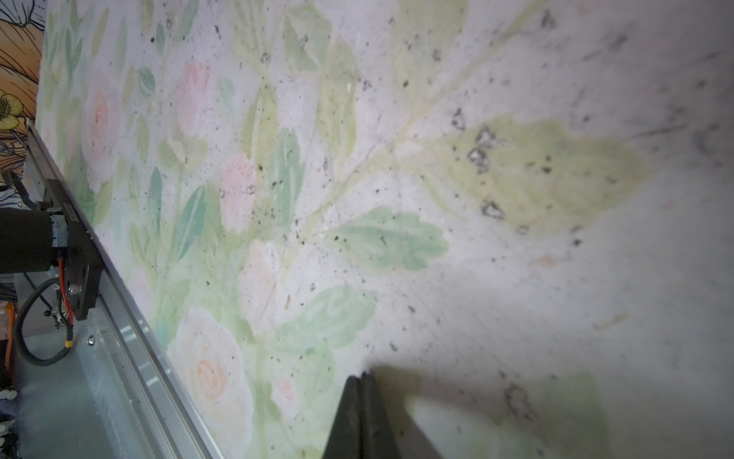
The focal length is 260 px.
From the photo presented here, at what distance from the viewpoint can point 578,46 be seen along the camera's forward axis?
0.219 ft

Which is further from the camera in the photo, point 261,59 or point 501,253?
point 261,59

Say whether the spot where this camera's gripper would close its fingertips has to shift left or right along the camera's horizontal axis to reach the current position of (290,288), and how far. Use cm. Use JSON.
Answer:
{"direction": "left", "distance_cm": 3.1}

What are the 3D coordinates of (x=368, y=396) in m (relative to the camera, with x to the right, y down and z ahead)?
(0.003, 0.045, 0.080)

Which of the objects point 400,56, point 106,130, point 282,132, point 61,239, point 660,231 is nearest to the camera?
point 660,231

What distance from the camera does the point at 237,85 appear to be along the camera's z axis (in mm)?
141

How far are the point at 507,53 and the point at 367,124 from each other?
1.87 inches

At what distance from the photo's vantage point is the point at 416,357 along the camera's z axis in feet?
0.290

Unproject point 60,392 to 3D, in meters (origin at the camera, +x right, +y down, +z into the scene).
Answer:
(-0.376, 0.174, 0.321)

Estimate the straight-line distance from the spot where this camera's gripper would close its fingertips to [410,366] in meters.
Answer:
0.022

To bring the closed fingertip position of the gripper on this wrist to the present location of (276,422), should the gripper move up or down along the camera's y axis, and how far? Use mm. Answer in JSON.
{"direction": "down", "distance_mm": 30}

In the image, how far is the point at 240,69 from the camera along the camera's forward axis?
0.456 ft

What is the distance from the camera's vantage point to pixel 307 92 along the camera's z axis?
0.375 feet

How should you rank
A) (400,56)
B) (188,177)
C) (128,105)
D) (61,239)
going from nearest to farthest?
(400,56)
(188,177)
(128,105)
(61,239)

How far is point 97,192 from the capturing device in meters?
0.256

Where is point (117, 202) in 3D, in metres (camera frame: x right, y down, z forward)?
(-0.216, -0.034, 0.229)

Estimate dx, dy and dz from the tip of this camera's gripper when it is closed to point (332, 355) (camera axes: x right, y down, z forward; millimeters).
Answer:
(-10, -7, 12)

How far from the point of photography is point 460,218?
8.1cm

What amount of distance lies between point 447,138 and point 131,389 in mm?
292

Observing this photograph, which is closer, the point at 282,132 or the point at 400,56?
the point at 400,56

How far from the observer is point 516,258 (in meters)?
0.074

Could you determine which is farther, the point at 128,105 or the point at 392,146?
the point at 128,105

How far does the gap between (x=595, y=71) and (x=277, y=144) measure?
0.379 feet

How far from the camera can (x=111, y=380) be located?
0.234m

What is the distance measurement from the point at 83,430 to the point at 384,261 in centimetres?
39.7

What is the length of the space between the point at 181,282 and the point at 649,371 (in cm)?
21.6

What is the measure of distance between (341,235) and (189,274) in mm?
121
